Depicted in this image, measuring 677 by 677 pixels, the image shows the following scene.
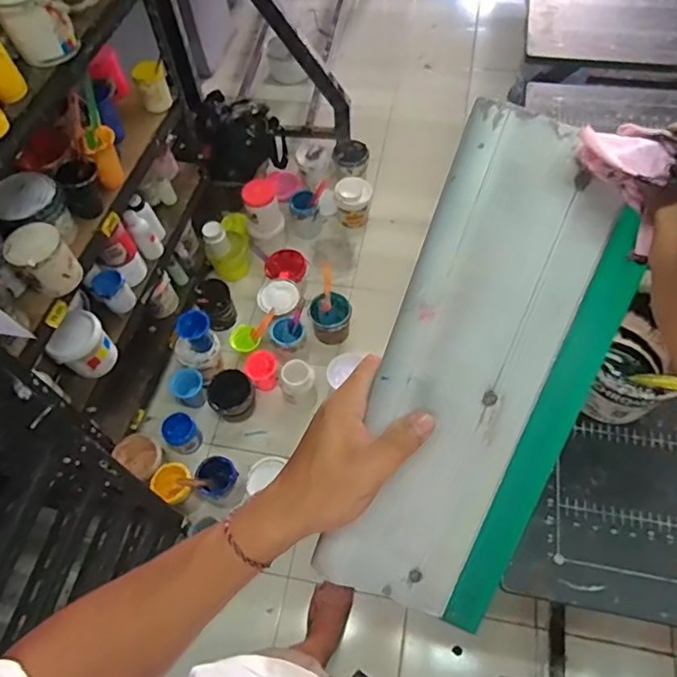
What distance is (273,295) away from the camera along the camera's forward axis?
1.555 meters

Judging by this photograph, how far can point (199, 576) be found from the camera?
36.1 centimetres

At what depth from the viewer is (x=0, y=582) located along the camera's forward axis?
72.0cm

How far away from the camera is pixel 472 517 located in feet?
1.207

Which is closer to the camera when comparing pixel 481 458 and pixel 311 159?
pixel 481 458

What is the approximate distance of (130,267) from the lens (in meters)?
1.358

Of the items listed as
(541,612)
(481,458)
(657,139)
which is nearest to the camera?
(657,139)

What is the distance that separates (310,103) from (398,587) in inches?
71.54

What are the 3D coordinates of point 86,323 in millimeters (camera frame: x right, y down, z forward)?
(-546, -32, 1189)

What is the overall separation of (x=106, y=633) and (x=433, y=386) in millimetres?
267

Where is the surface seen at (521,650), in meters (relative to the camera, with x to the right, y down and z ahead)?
(0.403, 0.690, 1.210)

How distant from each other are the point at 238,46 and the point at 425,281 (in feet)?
7.176

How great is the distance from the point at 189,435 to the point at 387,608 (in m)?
0.738

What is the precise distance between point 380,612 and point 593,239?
1476mm

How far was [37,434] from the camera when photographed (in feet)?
2.394

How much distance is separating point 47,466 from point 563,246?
736mm

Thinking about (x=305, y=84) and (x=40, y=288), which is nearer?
(x=40, y=288)

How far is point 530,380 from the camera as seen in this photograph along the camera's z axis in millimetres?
341

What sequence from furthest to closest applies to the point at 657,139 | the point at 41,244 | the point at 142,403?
the point at 142,403 → the point at 41,244 → the point at 657,139

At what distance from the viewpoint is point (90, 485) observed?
0.881 metres

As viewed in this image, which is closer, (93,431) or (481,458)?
(481,458)

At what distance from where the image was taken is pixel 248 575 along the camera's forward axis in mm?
370

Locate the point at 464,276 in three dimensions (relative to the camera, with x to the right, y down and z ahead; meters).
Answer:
(0.076, -0.038, 0.332)
